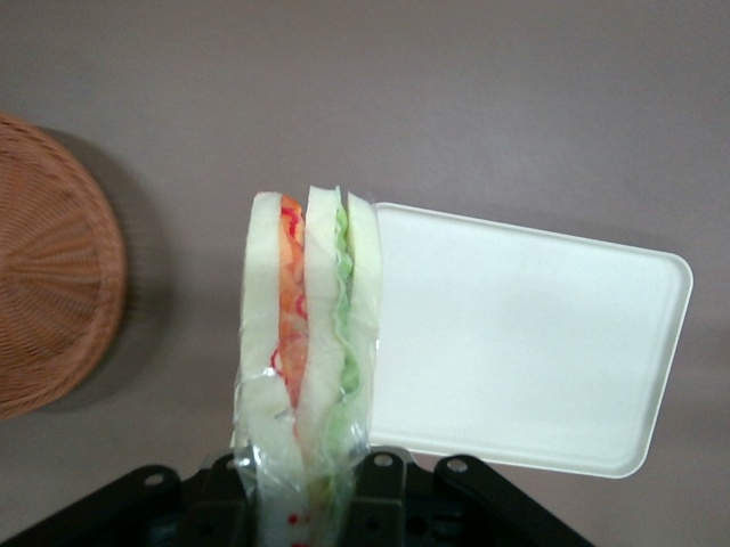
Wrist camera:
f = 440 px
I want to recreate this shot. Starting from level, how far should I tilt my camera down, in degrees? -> 83
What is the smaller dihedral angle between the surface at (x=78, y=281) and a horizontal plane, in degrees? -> 1
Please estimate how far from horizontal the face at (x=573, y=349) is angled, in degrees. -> 0
